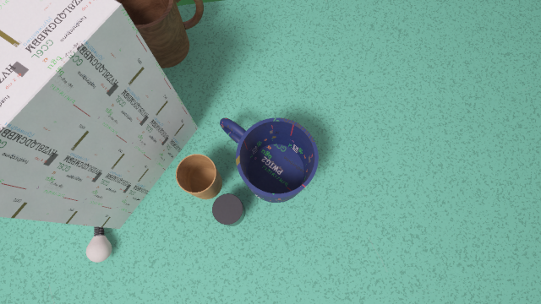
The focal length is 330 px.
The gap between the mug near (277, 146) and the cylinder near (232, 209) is 0.016 metres.
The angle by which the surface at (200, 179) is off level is 0 degrees.
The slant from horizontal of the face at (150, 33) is 89 degrees.
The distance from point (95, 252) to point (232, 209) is 0.159 metres.
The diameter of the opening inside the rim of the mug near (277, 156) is 0.078 metres.
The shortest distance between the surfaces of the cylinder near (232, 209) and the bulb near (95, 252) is 0.124 metres.
